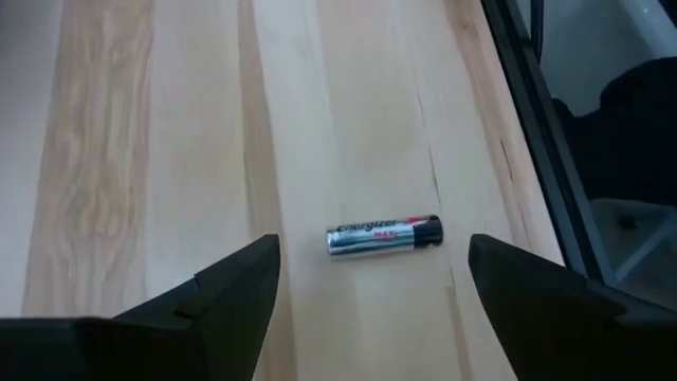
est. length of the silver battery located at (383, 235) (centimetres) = 5.0
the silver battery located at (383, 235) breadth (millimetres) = 13
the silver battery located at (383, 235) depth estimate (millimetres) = 145
